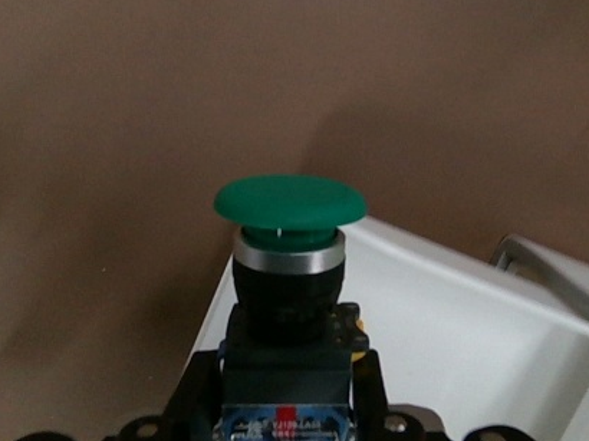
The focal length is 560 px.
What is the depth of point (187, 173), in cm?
38.9
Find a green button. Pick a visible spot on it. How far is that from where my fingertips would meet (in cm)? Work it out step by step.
Where the fingertips would meet: pixel (284, 378), depth ≈ 16.4 cm
Green button: pixel (286, 213), depth ≈ 13.1 cm
Ahead = object depth − fingertip depth = 13.1 − 16.4 = -3.3 cm
Right of the fingertips ≈ 0.3 cm
Down from the fingertips ≈ -5.1 cm
Straight-line distance = √(ahead² + right² + down²) = √((-3.3)² + 0.3² + (-5.1)²) = 6.1 cm
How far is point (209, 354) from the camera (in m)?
0.156
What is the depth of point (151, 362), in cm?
42.3
